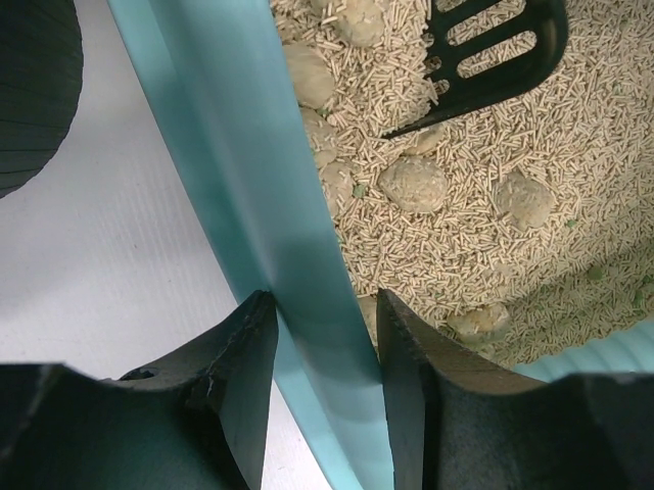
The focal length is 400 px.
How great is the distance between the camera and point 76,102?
21.2 cm

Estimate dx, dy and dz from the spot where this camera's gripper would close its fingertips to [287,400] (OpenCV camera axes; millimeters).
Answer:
(-16, 44, 13)

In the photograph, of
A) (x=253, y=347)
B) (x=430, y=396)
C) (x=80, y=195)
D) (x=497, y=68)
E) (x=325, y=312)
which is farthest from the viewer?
(x=80, y=195)

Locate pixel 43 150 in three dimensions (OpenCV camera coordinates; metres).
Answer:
(-0.146, -0.051, 0.204)

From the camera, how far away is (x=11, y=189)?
21.3 cm

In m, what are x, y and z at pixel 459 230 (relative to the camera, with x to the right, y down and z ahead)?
(0.070, -0.010, 0.213)

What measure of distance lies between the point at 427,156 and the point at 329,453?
152mm

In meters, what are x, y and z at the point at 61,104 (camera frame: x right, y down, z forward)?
(-0.134, -0.073, 0.199)

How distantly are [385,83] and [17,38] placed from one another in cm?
15.9

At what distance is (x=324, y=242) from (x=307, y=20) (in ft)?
0.47

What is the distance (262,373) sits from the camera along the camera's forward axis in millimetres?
103

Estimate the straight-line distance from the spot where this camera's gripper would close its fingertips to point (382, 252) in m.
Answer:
0.07

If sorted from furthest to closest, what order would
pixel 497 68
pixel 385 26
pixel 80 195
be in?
pixel 80 195
pixel 385 26
pixel 497 68

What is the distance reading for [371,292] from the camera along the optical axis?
0.21 m

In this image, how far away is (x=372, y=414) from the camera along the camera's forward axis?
0.14m

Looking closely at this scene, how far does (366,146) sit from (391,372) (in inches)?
5.27

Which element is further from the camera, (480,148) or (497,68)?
(480,148)

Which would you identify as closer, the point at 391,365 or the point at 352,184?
the point at 391,365

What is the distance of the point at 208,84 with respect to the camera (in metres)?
0.10

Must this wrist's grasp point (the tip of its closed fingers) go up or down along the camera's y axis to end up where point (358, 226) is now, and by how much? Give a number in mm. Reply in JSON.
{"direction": "up", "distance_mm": 30}

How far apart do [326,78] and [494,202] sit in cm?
10.9

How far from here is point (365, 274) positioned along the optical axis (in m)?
0.21

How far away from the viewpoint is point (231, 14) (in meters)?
0.08

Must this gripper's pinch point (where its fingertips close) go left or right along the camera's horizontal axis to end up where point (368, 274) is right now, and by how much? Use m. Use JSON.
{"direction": "right", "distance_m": 0.021}

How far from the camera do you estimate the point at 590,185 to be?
22.8cm

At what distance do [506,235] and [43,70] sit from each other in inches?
9.28
